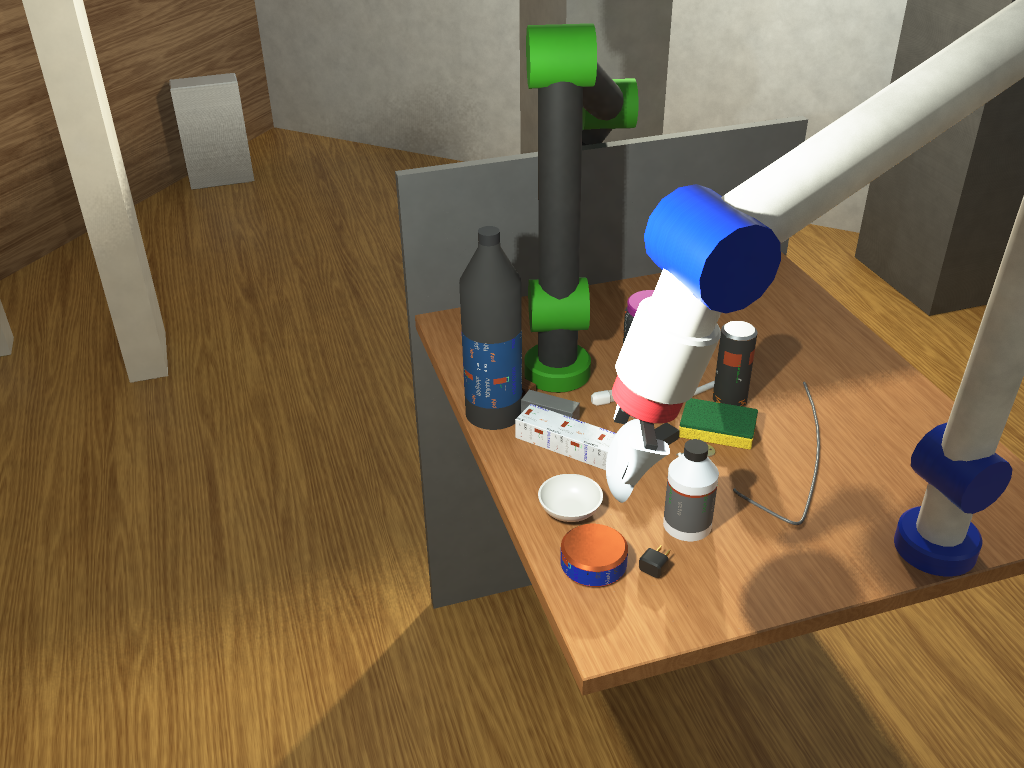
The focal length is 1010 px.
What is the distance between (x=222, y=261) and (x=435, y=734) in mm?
2146

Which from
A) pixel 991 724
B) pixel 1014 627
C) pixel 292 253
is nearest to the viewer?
pixel 991 724

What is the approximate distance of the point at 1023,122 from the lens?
2895 millimetres

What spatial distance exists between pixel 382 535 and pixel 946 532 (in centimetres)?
146.6

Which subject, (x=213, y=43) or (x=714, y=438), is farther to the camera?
(x=213, y=43)

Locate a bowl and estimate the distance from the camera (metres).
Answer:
[620,460], 0.938 metres

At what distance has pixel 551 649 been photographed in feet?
7.025

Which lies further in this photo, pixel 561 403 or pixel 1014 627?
pixel 1014 627

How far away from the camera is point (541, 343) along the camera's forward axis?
5.218 ft

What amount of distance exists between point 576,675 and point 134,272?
206.5 centimetres

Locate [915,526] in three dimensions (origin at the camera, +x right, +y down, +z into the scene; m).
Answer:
(0.517, 0.183, 1.294)

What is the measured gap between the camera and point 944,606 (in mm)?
2225

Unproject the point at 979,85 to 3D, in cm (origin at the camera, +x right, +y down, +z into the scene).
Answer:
(39.0, -24.9, 84.2)

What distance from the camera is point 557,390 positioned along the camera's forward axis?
1.597 meters

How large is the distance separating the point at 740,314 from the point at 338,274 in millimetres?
1992

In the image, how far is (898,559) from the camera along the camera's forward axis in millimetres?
1295

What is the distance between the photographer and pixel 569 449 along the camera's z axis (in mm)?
1463

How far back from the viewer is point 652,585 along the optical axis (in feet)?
4.147
